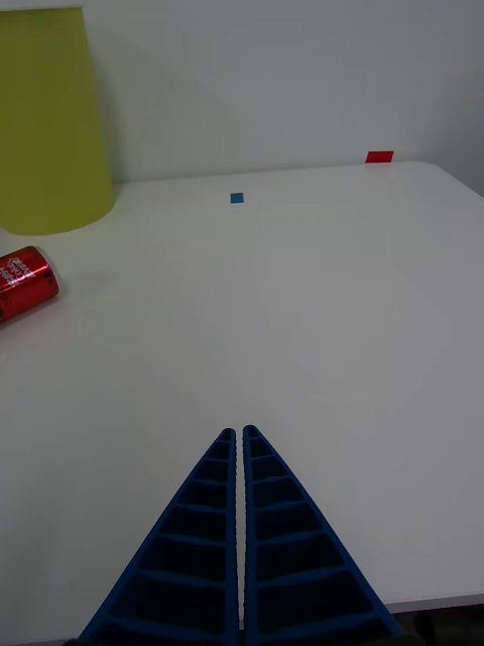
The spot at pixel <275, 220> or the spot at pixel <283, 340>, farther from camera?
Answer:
the spot at pixel <275, 220>
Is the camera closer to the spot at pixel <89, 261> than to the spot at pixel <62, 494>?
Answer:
nope
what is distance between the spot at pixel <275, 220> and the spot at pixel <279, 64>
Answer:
9.7 inches
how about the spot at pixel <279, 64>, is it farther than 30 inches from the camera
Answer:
nope
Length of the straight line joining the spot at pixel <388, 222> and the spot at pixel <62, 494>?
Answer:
17.8 inches
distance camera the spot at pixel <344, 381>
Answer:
11.5 inches
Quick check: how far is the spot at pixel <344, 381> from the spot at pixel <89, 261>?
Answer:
12.4 inches
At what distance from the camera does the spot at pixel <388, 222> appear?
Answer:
19.3 inches
